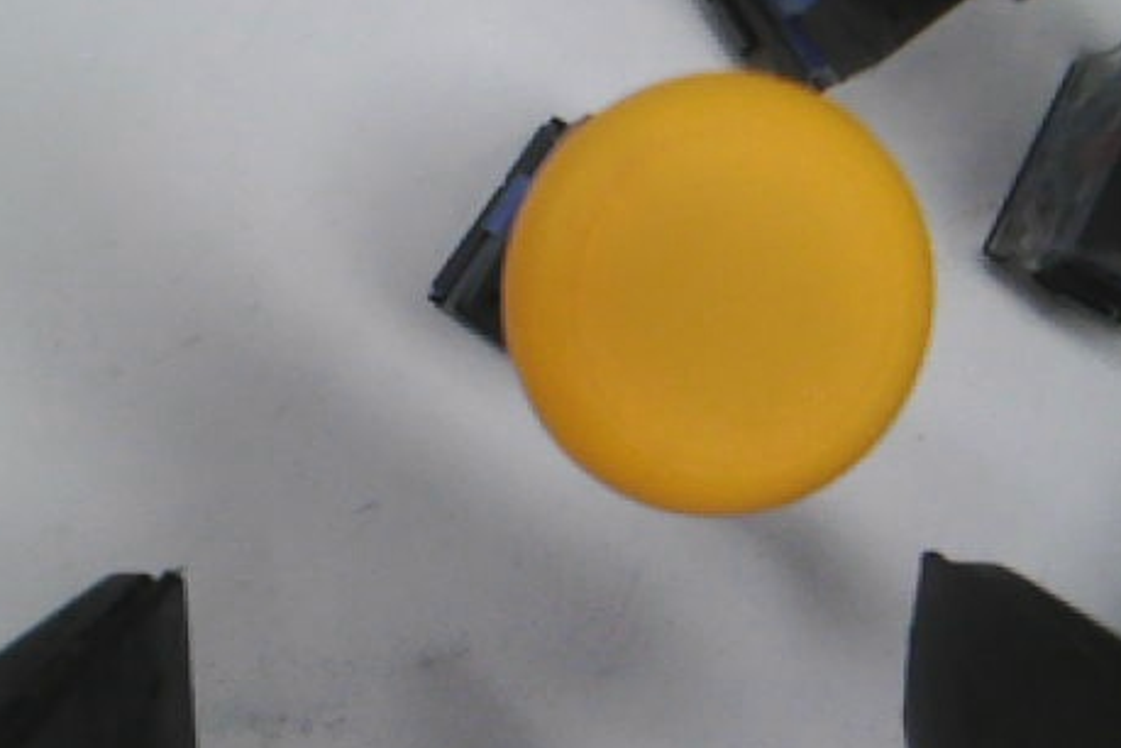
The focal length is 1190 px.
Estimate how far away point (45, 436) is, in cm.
16.8
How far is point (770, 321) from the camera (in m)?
0.10
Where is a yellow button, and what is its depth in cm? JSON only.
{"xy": [719, 272], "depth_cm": 10.2}
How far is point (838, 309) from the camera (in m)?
0.10
